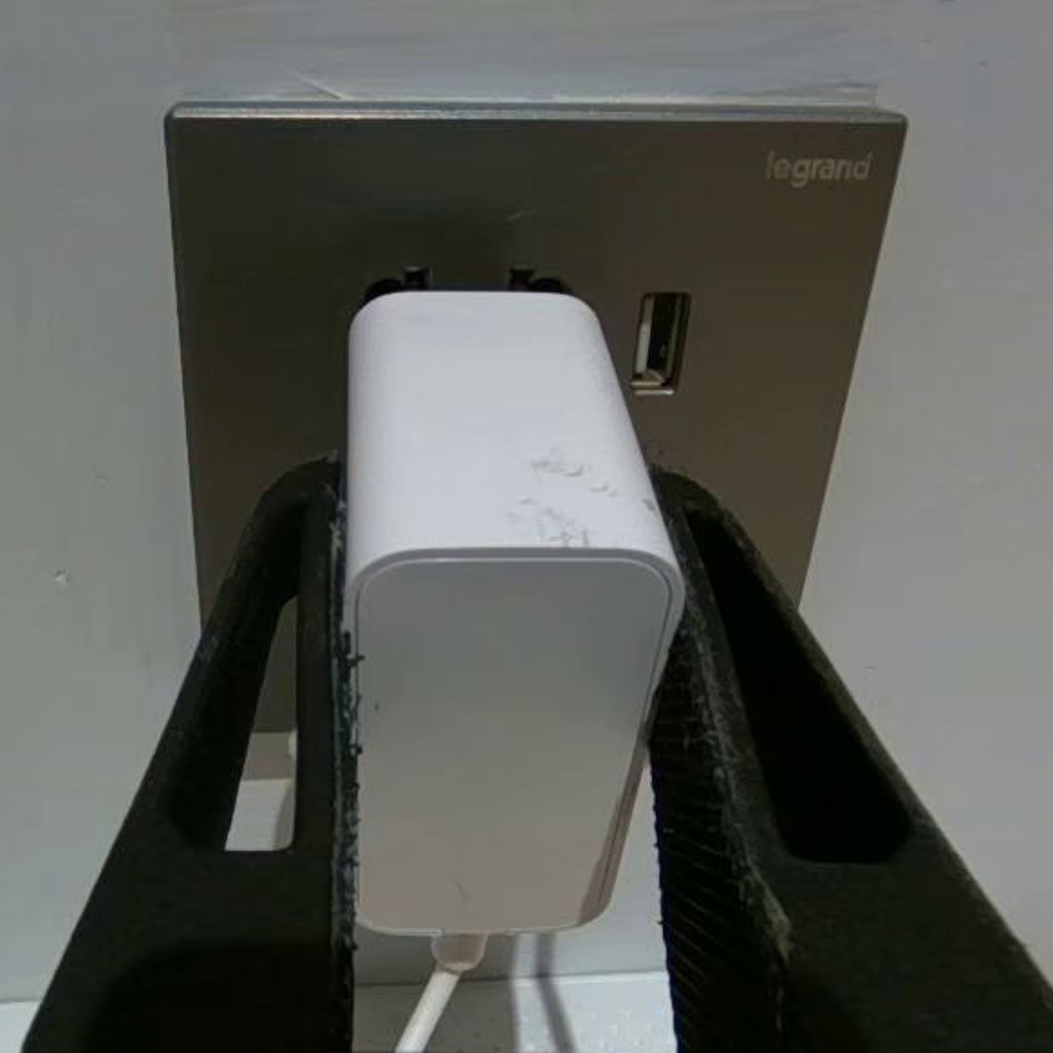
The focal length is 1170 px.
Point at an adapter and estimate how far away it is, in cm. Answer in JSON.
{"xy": [504, 611], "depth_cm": 11.1}
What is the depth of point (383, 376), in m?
0.13
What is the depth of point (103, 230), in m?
0.15
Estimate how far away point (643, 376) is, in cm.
15.6
